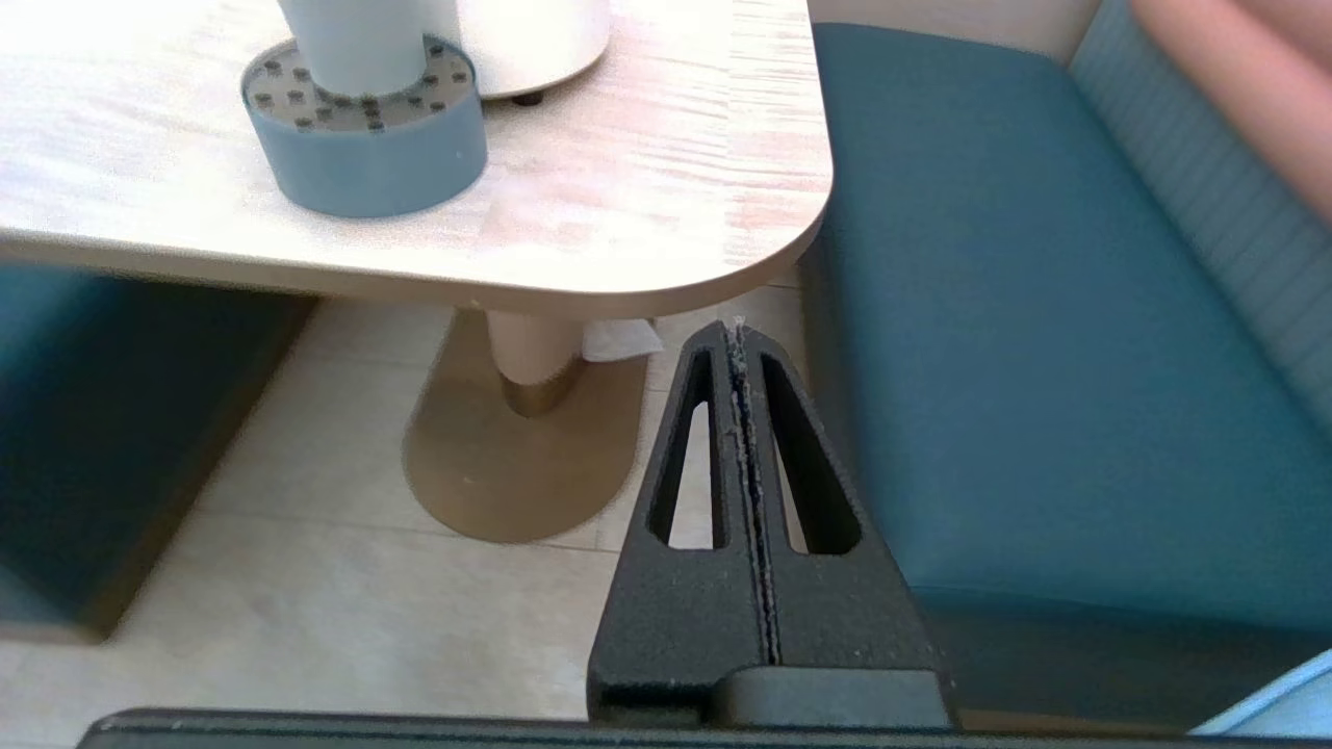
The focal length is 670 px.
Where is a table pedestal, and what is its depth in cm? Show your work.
Position in the image: (515, 474)
Endpoints: (414, 415), (634, 446)
Apparent size = √((634 - 414)² + (446 - 415)²) = 222 px
Physical size ≈ 38.7 cm
Depth = focal length × physical size / apparent size = 670 × 38.7 / 222 = 116.8 cm
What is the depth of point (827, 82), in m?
1.135
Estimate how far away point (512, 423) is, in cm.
116.4
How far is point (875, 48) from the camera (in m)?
1.243
